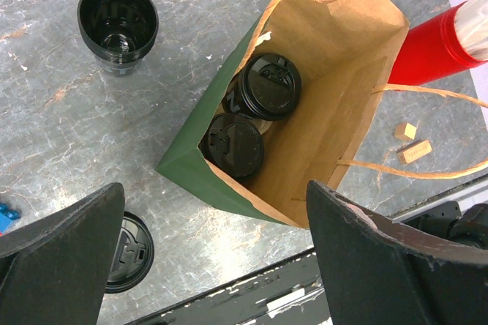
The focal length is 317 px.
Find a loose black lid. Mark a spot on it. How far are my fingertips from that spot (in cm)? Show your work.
Where the fingertips would meet: at (213, 189), depth ≈ 14.9 cm
Loose black lid: at (126, 252), depth ≈ 38.5 cm
Ahead = object depth − fingertip depth = 38.5 − 14.9 = 23.6 cm
Right of the fingertips ≈ -11.0 cm
Down from the fingertips ≈ 10.6 cm
Straight-line distance = √(ahead² + right² + down²) = √(23.6² + (-11.0)² + 10.6²) = 28.1 cm
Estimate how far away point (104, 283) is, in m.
0.12
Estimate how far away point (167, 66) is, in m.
0.49
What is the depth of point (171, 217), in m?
0.47
